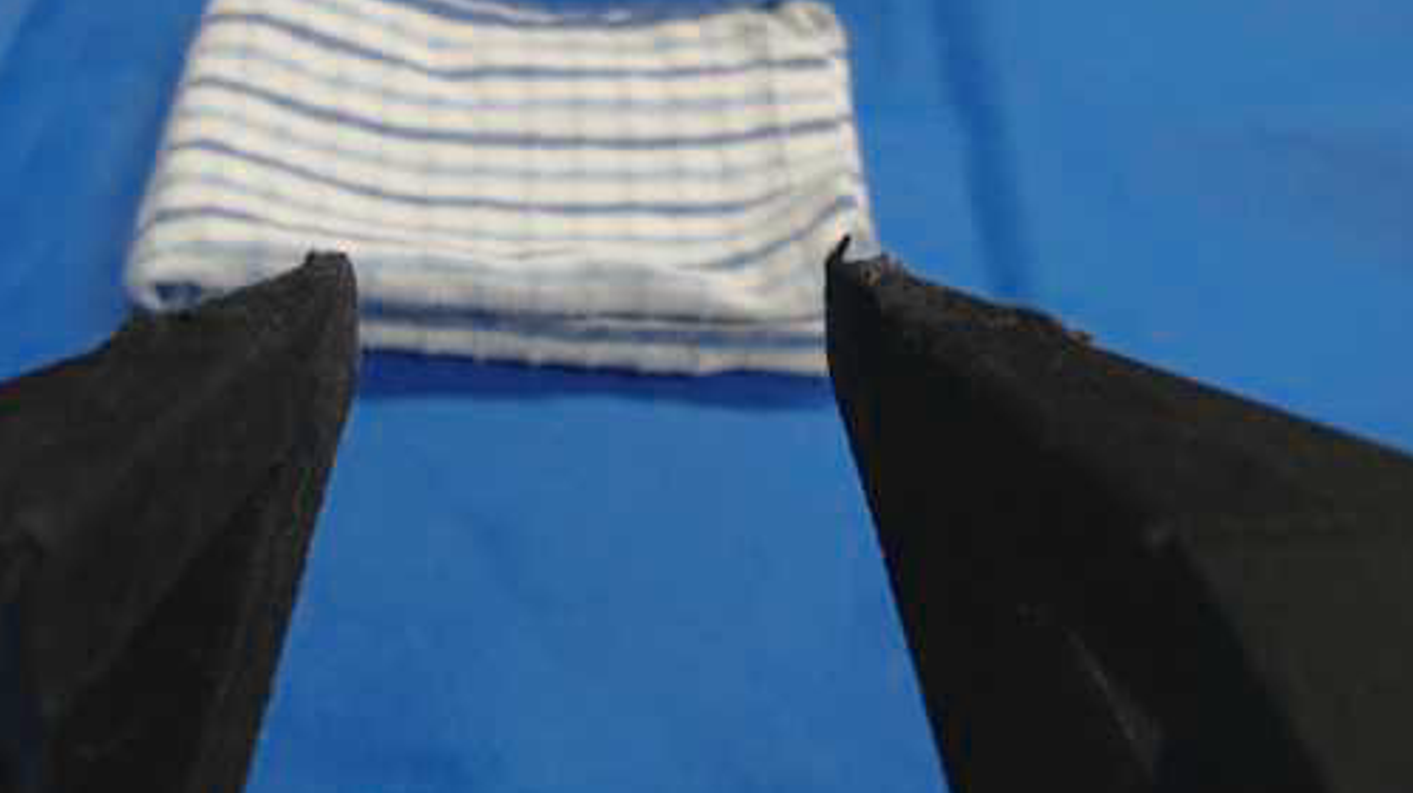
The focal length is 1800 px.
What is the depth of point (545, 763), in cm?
36.4
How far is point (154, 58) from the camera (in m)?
0.532
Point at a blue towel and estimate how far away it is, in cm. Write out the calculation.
Location: (511, 168)
Opposite edges: (161, 138), (863, 197)
Size in pixels = √((863 - 161)² + (197 - 138)²) = 704 px
Physical size ≈ 18.1 cm
Distance = focal length · physical size / size in pixels = 1800 · 18.1 / 704 = 46.3 cm
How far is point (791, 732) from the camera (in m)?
0.371
